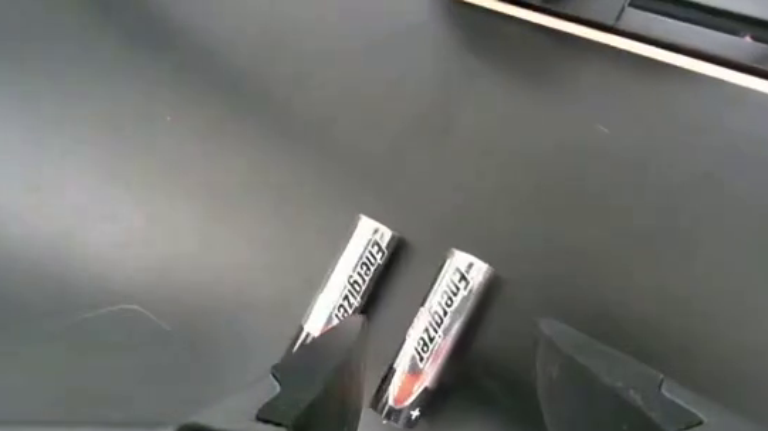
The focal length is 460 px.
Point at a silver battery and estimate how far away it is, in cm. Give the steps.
Location: (351, 281)
Opposite edges: (324, 281), (364, 303)
Size in pixels = √((364 − 324)² + (303 − 281)²) = 46 px
Physical size ≈ 1.3 cm
Depth = focal length × physical size / size in pixels = 460 × 1.3 / 46 = 13.0 cm
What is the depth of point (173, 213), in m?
0.153
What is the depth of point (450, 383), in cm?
12.1
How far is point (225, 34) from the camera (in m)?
0.156
